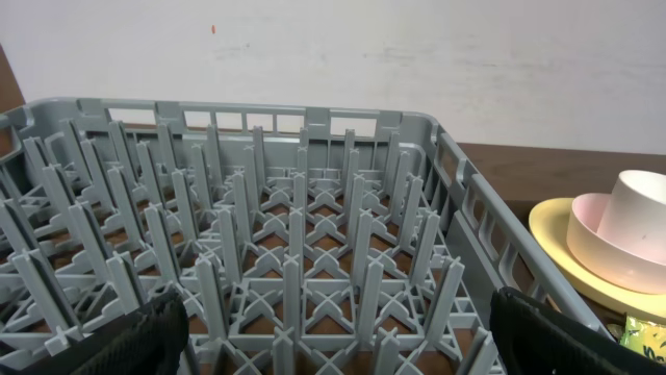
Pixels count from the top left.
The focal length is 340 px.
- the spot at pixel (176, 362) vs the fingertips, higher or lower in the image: lower
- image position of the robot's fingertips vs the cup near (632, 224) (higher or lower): lower
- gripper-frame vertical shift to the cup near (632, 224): 0.093 metres down
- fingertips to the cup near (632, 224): 0.347 metres
